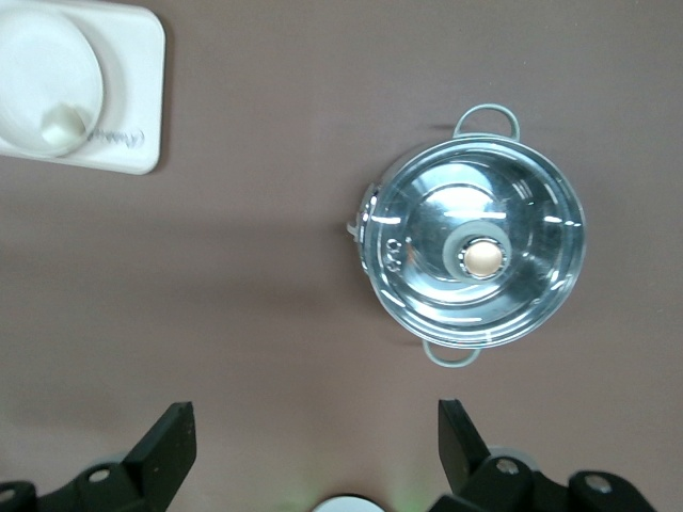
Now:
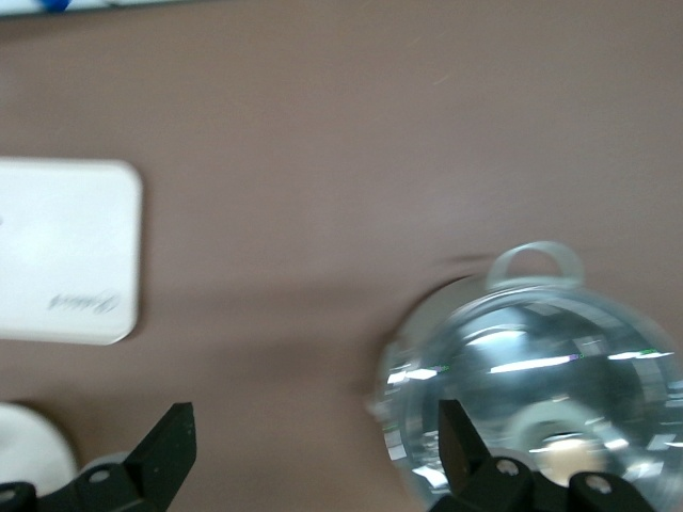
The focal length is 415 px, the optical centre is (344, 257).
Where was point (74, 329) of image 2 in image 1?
[108, 159]
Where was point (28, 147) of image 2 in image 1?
out of view
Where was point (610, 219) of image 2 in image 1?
[567, 101]
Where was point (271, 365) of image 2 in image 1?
[271, 202]
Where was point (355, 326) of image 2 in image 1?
[342, 175]
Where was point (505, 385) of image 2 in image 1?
[456, 230]
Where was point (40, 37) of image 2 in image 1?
out of view
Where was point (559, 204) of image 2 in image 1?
[526, 84]
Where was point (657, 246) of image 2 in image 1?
[601, 129]
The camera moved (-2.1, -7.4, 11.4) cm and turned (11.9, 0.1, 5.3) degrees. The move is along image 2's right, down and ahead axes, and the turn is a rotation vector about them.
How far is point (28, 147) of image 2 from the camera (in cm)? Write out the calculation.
Same point in image 1: out of view, so can't triangulate
Depth ≈ 51.0 cm
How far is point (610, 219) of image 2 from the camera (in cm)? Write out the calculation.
Same point in image 1: (567, 101)
Lens distortion: small
With the camera's turn undone = (567, 101) rotated by (-11.9, -0.1, -5.3) degrees = (543, 175)
Shift in x = 543 - 610 = -67 px
Pixels from centre = 543 - 344 = 199 px
Depth = (focal length · move right - pixels from centre · move ahead) / shift = (415 · (-2.1) - 199 · 11.4) / (-67) = (-871.5 - 2268.6) / (-67) = -3140.1 / (-67) = 46.9 cm
